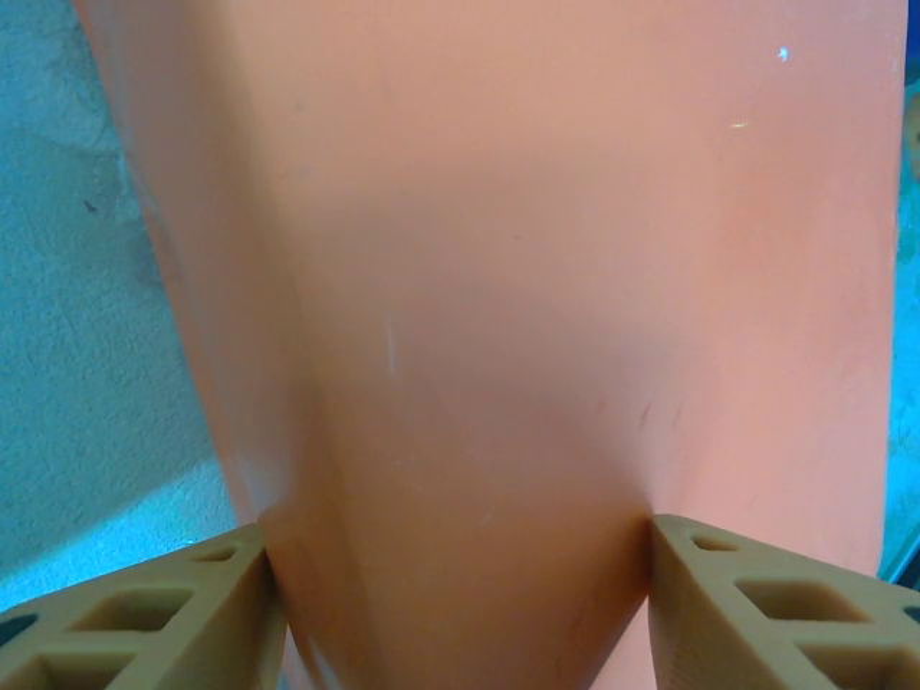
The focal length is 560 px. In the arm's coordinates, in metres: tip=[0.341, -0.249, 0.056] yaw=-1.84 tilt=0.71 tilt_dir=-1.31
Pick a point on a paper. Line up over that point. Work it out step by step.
Paper: at (489, 316)
Going straight down, the gripper lands at: (459, 545)
Error right in the picture ≈ -0.012 m, after correcting for the viewing angle (in raw pixels, the point is right of the landing spot)
Error up in the picture ≈ 0.040 m
Picture right, in the arm's axes = (cos(yaw), sin(yaw)) = (cos(-1.84), sin(-1.84)) = (-0.266, -0.964)
Picture up, in the arm's axes = (-sin(yaw), cos(yaw)) = (0.964, -0.266)
Move = error right × picture right + error up × picture up = -0.012 × (-0.266, -0.964) + 0.040 × (0.964, -0.266) = (0.042, 0.001) m
Target = tip + move = (0.341, -0.249) + (0.042, 0.001) = (0.383, -0.248) m
Distance to move = √(0.042² + 0.001²) = 0.042 m
Lined up before moving (within 0.02 m)? 0.042 ≥ 0.02, so no
